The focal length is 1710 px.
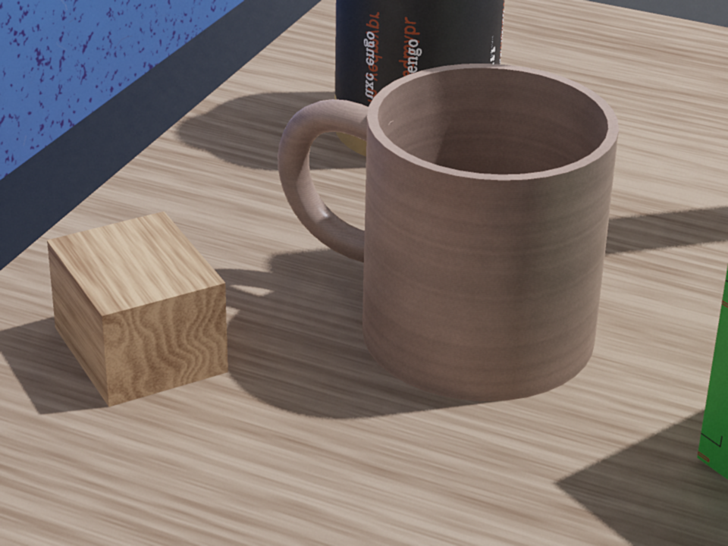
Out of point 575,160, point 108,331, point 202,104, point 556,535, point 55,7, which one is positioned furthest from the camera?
point 55,7

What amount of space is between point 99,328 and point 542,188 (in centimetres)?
13.3

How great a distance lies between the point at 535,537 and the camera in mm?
460

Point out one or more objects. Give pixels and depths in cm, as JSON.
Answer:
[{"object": "block", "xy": [138, 307], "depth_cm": 49.2}]

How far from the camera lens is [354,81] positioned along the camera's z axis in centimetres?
62.6

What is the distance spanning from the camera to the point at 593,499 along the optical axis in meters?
0.474

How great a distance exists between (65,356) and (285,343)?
68 millimetres

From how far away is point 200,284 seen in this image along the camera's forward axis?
0.502 m

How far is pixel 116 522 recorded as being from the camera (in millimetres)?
462

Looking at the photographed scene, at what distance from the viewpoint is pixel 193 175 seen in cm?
62.3

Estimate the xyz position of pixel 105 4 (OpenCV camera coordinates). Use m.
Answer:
(-0.157, -0.163, 1.040)

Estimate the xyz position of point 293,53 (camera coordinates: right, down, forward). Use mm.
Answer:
(-30, -91, 712)

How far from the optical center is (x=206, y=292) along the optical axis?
0.502 meters

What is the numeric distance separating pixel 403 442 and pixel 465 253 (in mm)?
58

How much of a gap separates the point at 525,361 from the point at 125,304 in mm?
119

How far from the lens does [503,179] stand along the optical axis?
0.470m

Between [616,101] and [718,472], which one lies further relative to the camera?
[616,101]

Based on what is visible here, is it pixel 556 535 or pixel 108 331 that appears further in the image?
pixel 108 331
